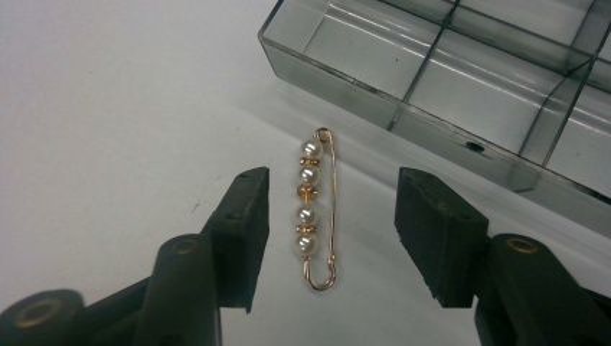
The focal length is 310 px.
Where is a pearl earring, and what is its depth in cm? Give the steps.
Position in the image: (313, 150)
Edge pixels: (317, 130), (317, 290)
Span in the image = 290 - 130 = 160 px
Actual span ≈ 7.7 cm
Depth = focal length * actual span / span in the image = 310 * 7.7 / 160 = 14.9 cm
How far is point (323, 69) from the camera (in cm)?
12.0
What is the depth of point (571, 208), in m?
0.123
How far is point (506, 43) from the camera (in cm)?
14.7
